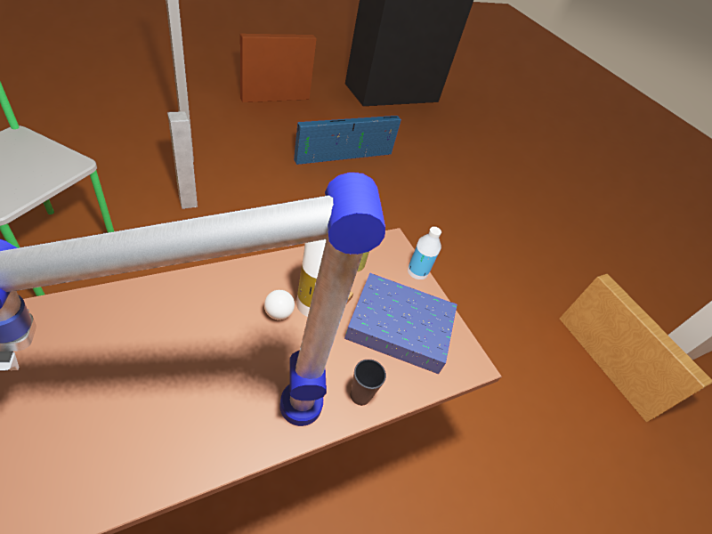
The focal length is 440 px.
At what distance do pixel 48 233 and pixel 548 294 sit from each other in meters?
2.507

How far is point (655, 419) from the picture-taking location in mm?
1990

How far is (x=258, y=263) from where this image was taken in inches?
47.77

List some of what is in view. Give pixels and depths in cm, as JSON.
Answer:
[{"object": "ball", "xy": [279, 304], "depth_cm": 105.5}, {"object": "cup", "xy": [369, 378], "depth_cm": 99.7}, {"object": "bottle", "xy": [424, 254], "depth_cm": 121.5}, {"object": "box", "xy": [403, 323], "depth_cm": 110.1}]

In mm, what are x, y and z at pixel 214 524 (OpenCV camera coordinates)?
(-452, 820, 1409)

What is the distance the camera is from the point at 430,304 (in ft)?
3.798

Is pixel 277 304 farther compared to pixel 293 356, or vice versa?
pixel 277 304

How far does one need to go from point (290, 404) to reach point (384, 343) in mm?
269

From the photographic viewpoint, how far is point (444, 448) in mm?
1718

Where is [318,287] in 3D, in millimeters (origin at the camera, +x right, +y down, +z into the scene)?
(-55, 31, 647)

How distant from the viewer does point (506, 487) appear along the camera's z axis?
5.455 ft

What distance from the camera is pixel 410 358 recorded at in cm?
107.5

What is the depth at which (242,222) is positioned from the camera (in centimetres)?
53.9

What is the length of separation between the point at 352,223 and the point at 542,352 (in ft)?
6.214

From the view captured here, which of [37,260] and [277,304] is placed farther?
[277,304]

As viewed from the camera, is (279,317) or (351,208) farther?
(279,317)

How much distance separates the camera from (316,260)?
0.973 metres

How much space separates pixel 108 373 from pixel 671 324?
8.858 ft
